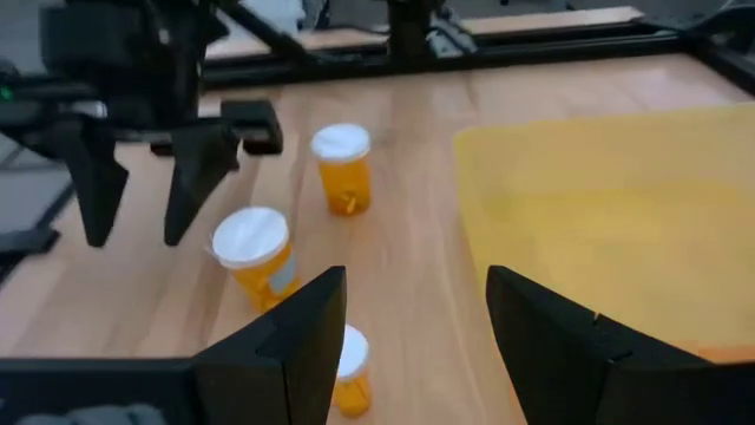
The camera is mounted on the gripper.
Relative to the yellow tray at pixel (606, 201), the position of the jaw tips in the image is lower.
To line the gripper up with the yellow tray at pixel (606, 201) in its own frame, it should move 18.1 cm to the right and 4.6 cm down.
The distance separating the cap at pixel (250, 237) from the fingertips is 15.2 cm.
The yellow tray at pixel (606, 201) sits 28.1 cm from the gripper's fingertips.
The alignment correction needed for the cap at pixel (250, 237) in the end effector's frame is 8.9 cm to the left and 3.9 cm down.
